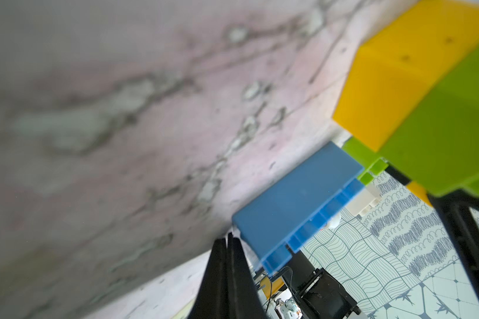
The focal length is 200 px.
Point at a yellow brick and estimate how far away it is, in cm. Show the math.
Pixel: (404, 60)
Opposite edges: (382, 29), (436, 82)
Size in the image = sqrt((436 - 382)^2 + (82 - 29)^2) = 76 px
Actual size: about 2.0 cm
Distance from the camera = focal length * actual size / size in the image = 200 * 2.0 / 76 = 5.3 cm
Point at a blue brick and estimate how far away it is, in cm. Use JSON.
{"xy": [295, 207], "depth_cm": 8.4}
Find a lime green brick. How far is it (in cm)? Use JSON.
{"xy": [449, 146], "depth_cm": 5.1}
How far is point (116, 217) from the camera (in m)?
0.04
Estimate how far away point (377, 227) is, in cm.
59.7
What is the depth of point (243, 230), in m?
0.08
